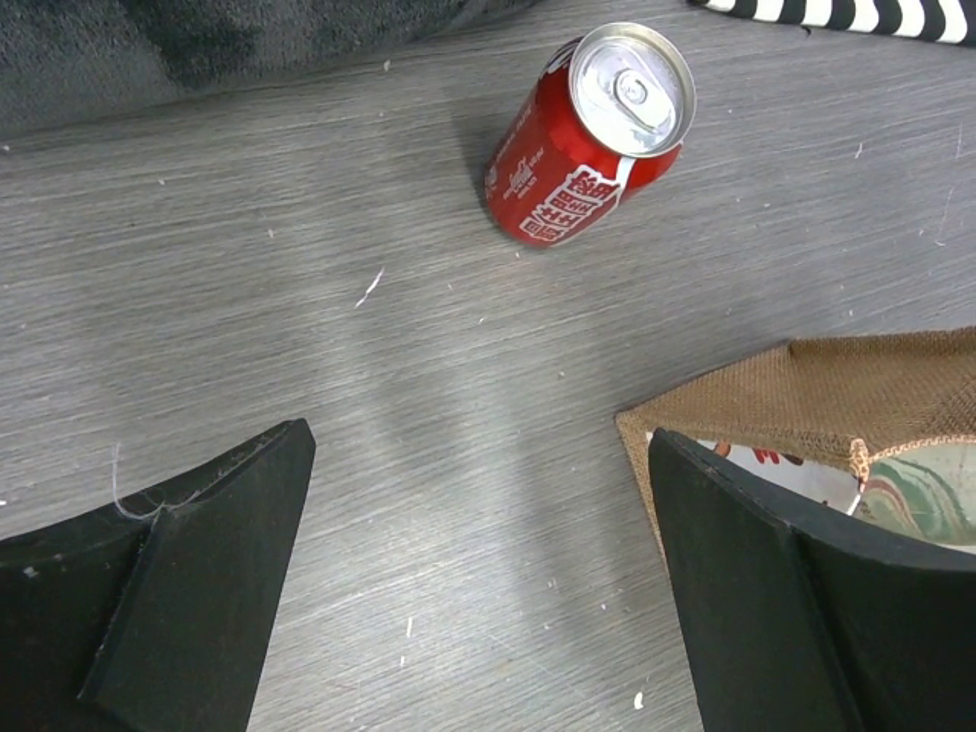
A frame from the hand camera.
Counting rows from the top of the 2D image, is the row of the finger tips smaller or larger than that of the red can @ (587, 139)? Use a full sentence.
The row number is larger for the finger tips.
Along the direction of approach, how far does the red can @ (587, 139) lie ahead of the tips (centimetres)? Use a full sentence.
The gripper's remaining advance to be level with the red can @ (587, 139) is 12.9 centimetres.
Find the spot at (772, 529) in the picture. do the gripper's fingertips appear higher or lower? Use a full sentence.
In the picture, the gripper's fingertips appear higher than the spot at (772, 529).
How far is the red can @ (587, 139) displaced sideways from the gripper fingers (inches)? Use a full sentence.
The horizontal offset in the image from the tool tip to the red can @ (587, 139) is 1.6 inches right.
